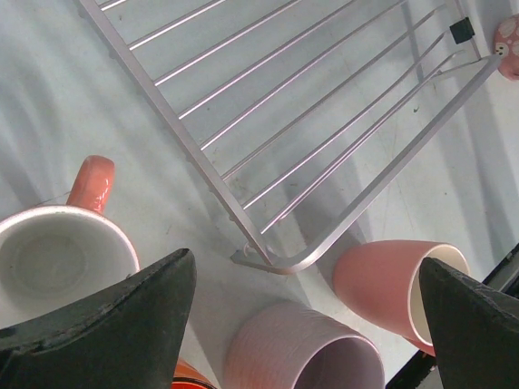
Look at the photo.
<question>If one person said the mauve cup at pixel (330,385) is left of the small pink-handled cup at pixel (54,254) and another said the small pink-handled cup at pixel (54,254) is left of the mauve cup at pixel (330,385), which claim would be right, the first claim or the second claim?
A) the first claim
B) the second claim</question>
<answer>B</answer>
<question>If the small pink-handled cup at pixel (54,254) tows the mauve cup at pixel (330,385) behind it, which way is the pair heading in the image, left or right?
A) left
B) right</question>
<answer>A</answer>
<question>Is the gripper's right side, from the camera's view, the side facing the pink cup at pixel (376,281)?
A) no
B) yes</question>
<answer>B</answer>
<question>After turning the picture upside down, would the mauve cup at pixel (330,385) end up nearer the top edge than the small pink-handled cup at pixel (54,254)?
A) yes
B) no</question>
<answer>A</answer>
